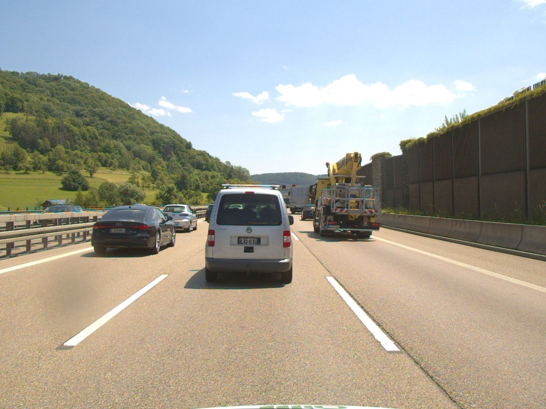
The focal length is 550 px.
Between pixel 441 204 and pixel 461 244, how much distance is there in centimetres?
1148

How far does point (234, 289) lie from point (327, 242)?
41.1ft

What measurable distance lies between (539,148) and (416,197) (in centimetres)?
1808

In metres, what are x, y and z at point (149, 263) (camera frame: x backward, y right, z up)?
(-14.29, -3.19, -1.45)

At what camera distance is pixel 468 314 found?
792cm

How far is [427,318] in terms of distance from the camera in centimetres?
751

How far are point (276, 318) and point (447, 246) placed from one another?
14912mm

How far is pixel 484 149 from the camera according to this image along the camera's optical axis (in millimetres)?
26419

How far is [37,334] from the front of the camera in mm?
6456

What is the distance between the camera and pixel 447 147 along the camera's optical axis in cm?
3183

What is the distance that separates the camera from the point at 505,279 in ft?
37.8

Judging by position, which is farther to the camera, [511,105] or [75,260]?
[511,105]

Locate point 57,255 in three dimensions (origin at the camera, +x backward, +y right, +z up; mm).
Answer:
(-16510, -6458, -1442)

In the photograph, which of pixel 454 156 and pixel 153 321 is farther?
pixel 454 156

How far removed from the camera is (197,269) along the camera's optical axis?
13215 millimetres

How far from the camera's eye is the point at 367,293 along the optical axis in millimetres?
9591

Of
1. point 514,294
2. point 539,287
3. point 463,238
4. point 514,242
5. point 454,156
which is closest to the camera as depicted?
point 514,294

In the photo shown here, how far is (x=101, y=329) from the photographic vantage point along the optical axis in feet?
22.6

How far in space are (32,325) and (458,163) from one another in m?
27.0

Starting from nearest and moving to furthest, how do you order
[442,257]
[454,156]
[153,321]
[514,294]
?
[153,321]
[514,294]
[442,257]
[454,156]

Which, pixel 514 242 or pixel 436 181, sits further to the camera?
pixel 436 181

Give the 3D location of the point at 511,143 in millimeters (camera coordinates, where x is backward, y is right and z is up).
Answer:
(-23499, 10175, 2483)

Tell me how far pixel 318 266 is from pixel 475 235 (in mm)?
10809
